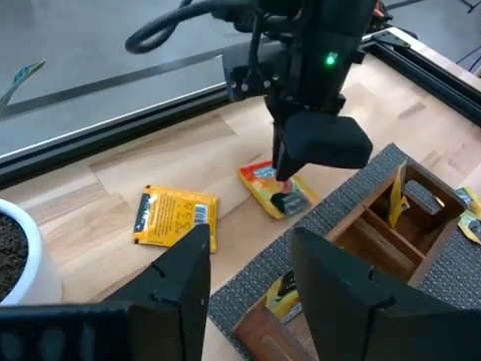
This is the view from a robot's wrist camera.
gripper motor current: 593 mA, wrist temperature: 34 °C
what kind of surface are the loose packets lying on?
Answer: a light wooden tabletop
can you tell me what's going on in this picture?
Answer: a black robot arm is reaching down to a colorful packet on a wooden table, with another packet, a compartmented wooden box on a gray mat and a white pot nearby.
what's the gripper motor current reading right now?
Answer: the gripper motor current is 593 mA.
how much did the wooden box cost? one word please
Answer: unknown
gap between jaw tips and the plain yellow sachet seen at (173, 217) in centimetres? Digits only.
Answer: 20.8
